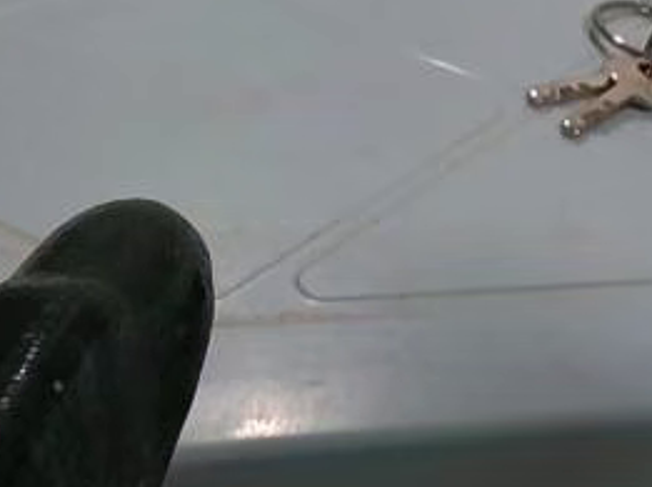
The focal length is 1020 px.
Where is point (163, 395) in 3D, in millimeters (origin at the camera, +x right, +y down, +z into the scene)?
(-14, 13, 89)

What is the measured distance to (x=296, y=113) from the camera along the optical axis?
0.228m

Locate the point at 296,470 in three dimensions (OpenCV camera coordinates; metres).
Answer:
(-0.004, 0.035, 0.159)

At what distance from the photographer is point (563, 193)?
213 mm

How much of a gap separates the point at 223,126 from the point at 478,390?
3.47 inches

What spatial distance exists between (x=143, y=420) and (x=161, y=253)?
16 mm

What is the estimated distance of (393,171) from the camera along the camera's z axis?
8.43 inches

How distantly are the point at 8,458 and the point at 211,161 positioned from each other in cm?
15.0

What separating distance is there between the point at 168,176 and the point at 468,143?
67 mm

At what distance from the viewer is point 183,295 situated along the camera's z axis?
9.4 cm

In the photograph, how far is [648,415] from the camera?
0.550ft

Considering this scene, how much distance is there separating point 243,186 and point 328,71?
0.052m

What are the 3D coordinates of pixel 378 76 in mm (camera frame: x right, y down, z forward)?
(13, -41, 244)

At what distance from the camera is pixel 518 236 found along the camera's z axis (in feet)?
0.657

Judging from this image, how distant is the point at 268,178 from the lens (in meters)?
0.208

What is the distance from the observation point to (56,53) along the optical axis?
0.785 ft

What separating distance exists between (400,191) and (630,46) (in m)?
0.098

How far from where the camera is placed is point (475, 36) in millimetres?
265
